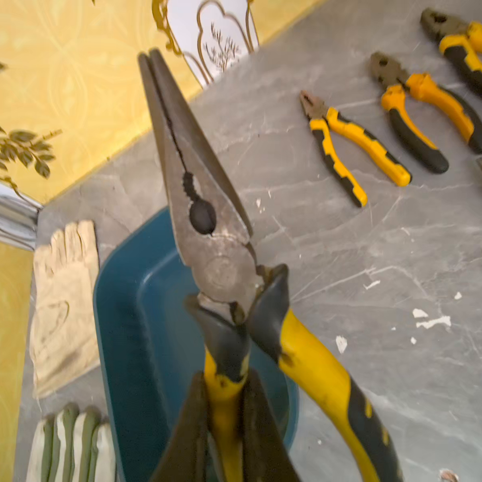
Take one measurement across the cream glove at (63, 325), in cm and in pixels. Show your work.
Physical size ≈ 24.1 cm
Edges: (63, 230), (64, 384)
Apparent size = √((64 - 63)² + (384 - 230)²) = 154 px
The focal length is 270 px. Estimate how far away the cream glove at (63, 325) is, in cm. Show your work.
Depth = focal length · physical size / apparent size = 270 · 24.1 / 154 = 42.3 cm
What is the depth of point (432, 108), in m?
0.278
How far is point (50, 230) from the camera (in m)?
0.535
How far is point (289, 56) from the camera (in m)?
0.410
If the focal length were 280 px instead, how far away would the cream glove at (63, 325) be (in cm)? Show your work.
Depth = focal length · physical size / apparent size = 280 · 24.1 / 154 = 43.8 cm
